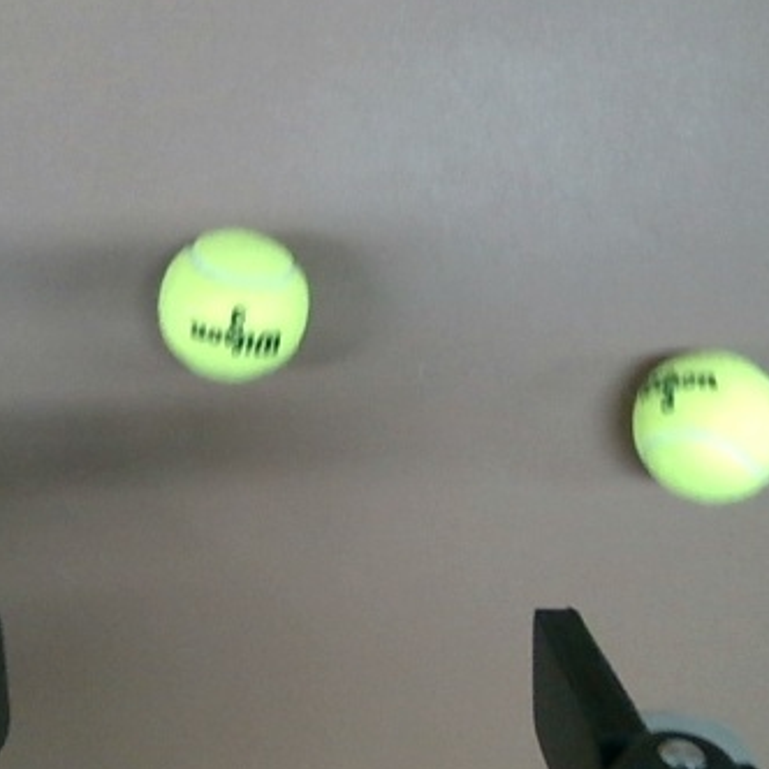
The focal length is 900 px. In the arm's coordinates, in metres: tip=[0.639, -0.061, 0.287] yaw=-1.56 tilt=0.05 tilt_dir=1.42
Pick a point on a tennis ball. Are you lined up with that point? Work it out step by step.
Tennis ball: at (235, 290)
Where the gripper would land: (329, 361)
Gap right in the image ~ -0.039 m
Gap up in the image ~ 0.041 m
Image right, in the arm's axes = (cos(yaw), sin(yaw)) = (cos(-1.56), sin(-1.56)) = (0.011, -1.000)
Image up, in the arm's axes = (-sin(yaw), cos(yaw)) = (1.000, 0.011)
Move = gap right * image right + gap up * image up = -0.039 * (0.011, -1.000) + 0.041 * (1.000, 0.011) = (0.041, 0.039) m
Goal = tip + move = (0.639, -0.061) + (0.041, 0.039) = (0.680, -0.022) m
Distance to move = sqrt(0.041**2 + 0.039**2) = 0.057 m
Lined up (within 0.02 m)? 0.057 >= 0.02, so no
